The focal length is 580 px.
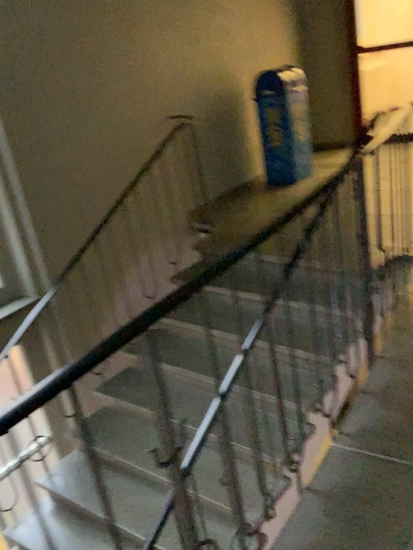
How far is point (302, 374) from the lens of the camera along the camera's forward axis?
340cm

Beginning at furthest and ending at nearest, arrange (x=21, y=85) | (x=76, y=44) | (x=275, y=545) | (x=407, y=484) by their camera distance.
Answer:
(x=76, y=44)
(x=21, y=85)
(x=407, y=484)
(x=275, y=545)

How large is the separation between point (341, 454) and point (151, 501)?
63.9 inches

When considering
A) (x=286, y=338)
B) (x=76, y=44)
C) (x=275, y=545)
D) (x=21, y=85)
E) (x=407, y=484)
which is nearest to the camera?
(x=275, y=545)

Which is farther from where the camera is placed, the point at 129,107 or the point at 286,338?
the point at 129,107

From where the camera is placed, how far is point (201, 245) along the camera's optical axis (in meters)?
4.71

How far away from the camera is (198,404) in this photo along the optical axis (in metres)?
3.42

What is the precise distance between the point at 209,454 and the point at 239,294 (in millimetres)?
1362

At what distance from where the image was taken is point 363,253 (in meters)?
2.81

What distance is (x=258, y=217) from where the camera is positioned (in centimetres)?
488

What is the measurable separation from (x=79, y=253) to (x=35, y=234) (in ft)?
1.34

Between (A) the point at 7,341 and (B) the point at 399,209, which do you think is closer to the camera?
(A) the point at 7,341

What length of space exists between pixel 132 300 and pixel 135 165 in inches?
45.7

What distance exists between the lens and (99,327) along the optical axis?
429cm

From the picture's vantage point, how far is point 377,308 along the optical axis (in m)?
2.97

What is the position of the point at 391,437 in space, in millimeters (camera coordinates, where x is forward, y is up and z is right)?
(2093, -592, 670)

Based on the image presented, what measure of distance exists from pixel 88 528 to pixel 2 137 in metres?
2.52

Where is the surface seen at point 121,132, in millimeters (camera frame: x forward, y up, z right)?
(4671, 1129, -677)

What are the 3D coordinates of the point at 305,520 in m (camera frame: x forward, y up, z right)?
(1.81, -0.78, 0.31)

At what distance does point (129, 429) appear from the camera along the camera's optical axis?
3.85 metres

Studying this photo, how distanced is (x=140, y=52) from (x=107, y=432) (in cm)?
300

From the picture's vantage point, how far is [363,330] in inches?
104

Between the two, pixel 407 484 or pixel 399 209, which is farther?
pixel 399 209
